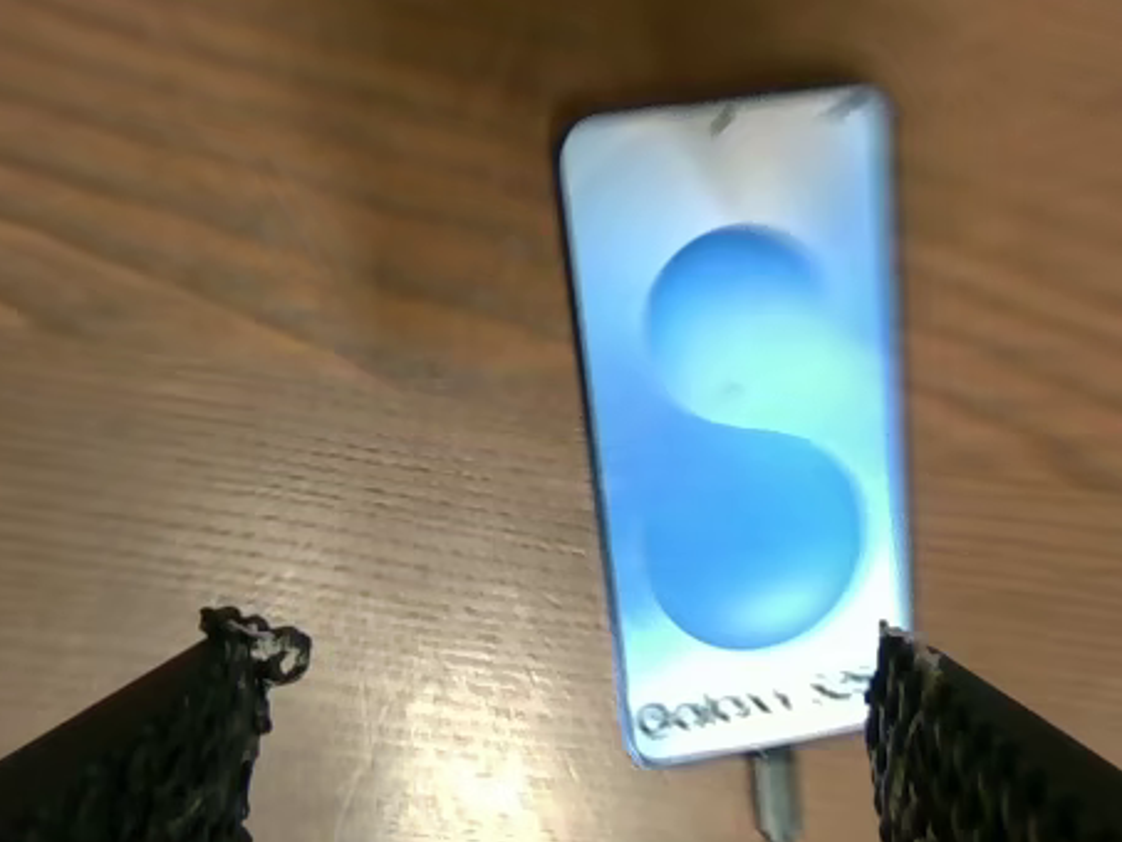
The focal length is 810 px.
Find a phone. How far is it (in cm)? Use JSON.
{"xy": [724, 191], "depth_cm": 17.8}
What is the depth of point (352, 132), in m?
0.17
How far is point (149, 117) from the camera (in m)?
0.17
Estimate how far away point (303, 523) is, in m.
0.19
